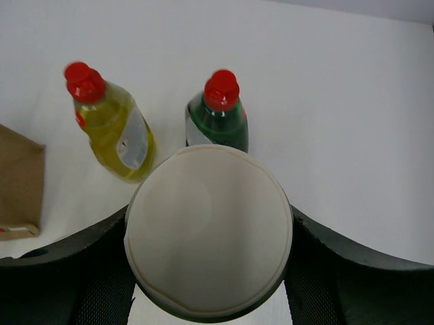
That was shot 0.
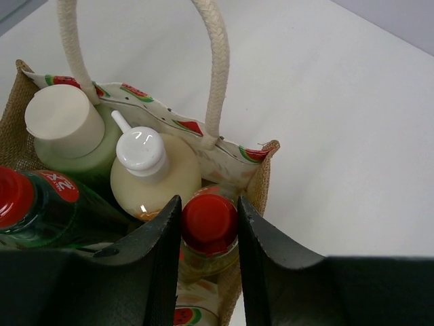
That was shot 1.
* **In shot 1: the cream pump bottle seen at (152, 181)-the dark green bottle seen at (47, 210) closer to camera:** the dark green bottle
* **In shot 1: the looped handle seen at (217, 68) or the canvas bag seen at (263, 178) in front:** the looped handle
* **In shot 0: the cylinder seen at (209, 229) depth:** 78 millimeters
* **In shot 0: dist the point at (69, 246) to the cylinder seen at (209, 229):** 43 millimeters
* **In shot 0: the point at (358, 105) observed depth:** 450 millimeters
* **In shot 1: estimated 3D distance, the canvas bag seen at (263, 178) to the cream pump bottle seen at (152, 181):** 80 millimeters
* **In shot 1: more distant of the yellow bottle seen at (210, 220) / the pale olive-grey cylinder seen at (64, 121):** the pale olive-grey cylinder
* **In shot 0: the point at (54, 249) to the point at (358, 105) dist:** 489 millimeters
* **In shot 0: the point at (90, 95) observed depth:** 222 millimeters
